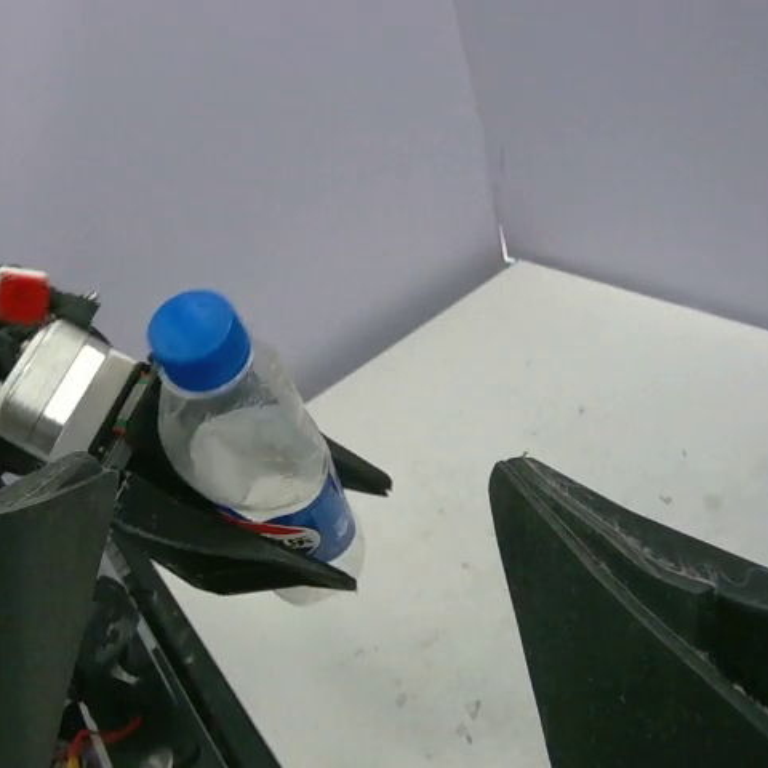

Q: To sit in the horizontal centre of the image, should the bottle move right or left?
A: right
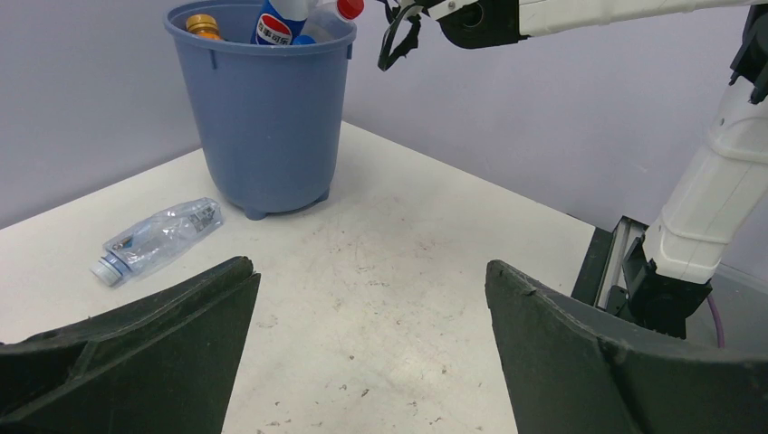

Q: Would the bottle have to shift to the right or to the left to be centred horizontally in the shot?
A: right
